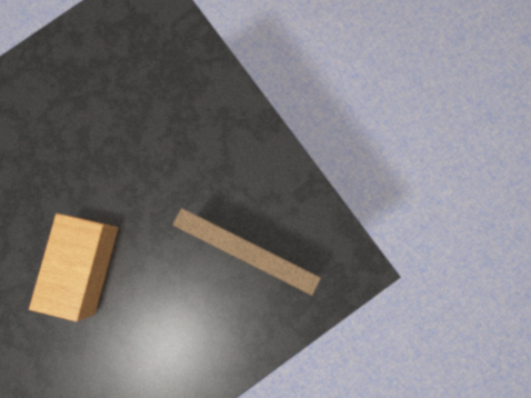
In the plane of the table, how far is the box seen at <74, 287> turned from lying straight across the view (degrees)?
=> Approximately 77°.
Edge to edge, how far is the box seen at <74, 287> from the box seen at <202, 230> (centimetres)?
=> Approximately 10.9 cm.
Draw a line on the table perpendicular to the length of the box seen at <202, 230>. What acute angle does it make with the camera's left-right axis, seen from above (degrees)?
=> Approximately 67°.
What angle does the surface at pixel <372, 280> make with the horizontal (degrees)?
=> Approximately 0°.
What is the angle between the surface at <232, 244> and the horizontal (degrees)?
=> Approximately 0°.
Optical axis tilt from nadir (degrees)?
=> Approximately 9°.
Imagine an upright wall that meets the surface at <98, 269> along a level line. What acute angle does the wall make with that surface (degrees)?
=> Approximately 0°.
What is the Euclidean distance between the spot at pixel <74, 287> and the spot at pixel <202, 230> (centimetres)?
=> Approximately 20.1 cm.
